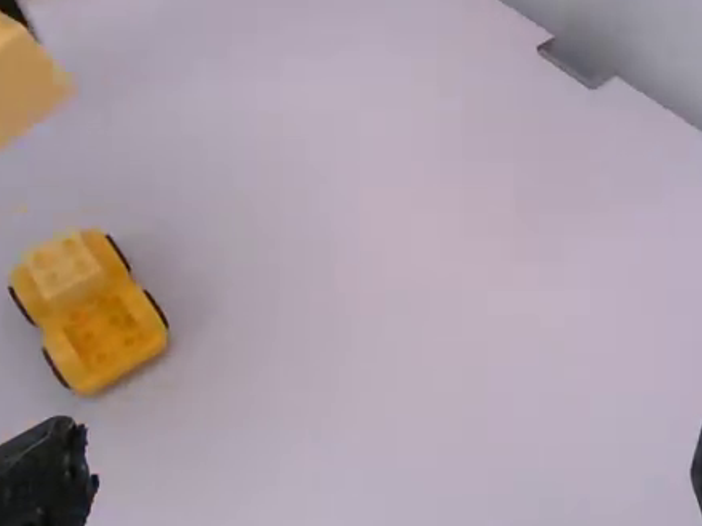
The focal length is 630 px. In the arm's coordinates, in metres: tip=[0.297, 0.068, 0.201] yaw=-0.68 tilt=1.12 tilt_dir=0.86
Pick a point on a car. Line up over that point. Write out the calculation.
Car: pixel (91, 312)
Where the gripper would land: below the image
Offset right in the image ≈ -0.152 m
Offset up in the image ≈ 0.140 m
Image right, in the arm's axes = (cos(yaw), sin(yaw)) = (cos(-0.68), sin(-0.68)) = (0.778, -0.629)
Image up, in the arm's axes = (-sin(yaw), cos(yaw)) = (0.629, 0.778)
Move = offset right × image right + offset up × image up = -0.152 × (0.778, -0.629) + 0.140 × (0.629, 0.778) = (-0.030, 0.205) m
Target = tip + move = (0.297, 0.068) + (-0.030, 0.205) = (0.267, 0.273) m
Length of the move = √((-0.030)² + 0.205²) = 0.207 m
Lined up to begin with (within 0.02 m)? 0.207 ≥ 0.02, so no
